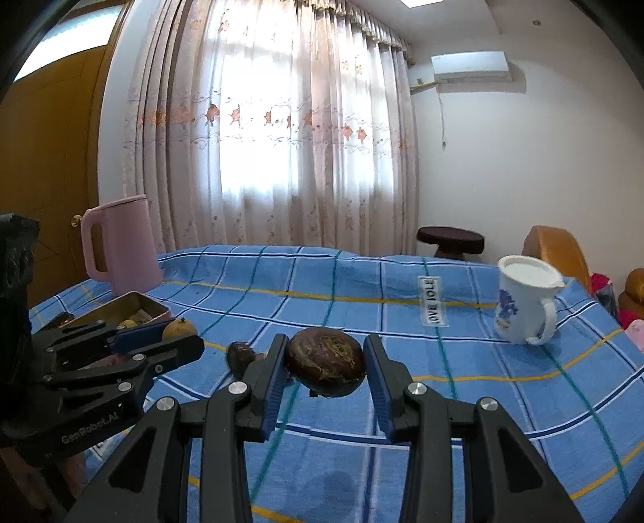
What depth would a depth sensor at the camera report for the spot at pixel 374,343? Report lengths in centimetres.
10.8 cm
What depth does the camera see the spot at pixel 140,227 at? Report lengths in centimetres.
42.0 cm
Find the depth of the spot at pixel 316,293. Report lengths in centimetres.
40.2 cm
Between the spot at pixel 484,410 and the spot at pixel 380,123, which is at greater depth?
the spot at pixel 380,123
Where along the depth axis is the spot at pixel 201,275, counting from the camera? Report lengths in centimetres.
47.7 cm
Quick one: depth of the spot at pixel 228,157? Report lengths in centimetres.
107.5 cm
